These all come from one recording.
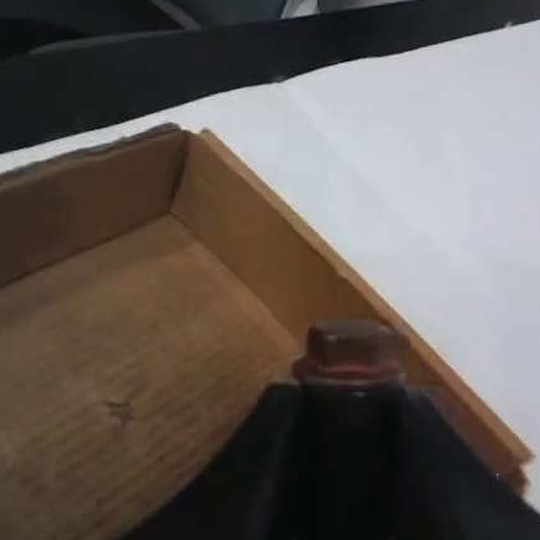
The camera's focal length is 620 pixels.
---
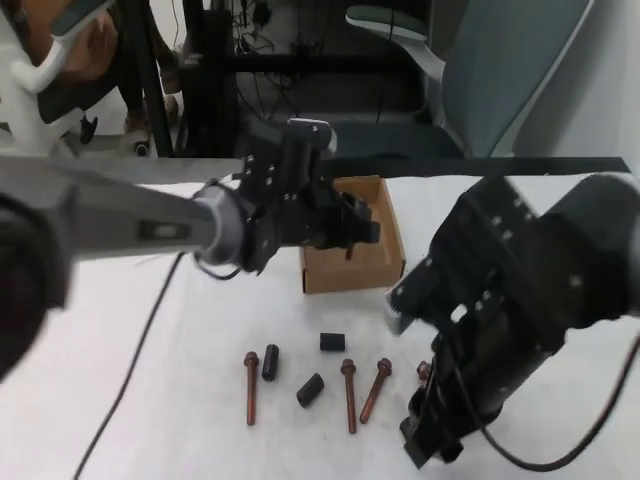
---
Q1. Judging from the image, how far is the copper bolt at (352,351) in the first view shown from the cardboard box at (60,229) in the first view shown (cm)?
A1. 13.3 centimetres.

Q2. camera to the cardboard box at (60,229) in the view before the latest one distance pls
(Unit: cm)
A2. 20.0 centimetres.

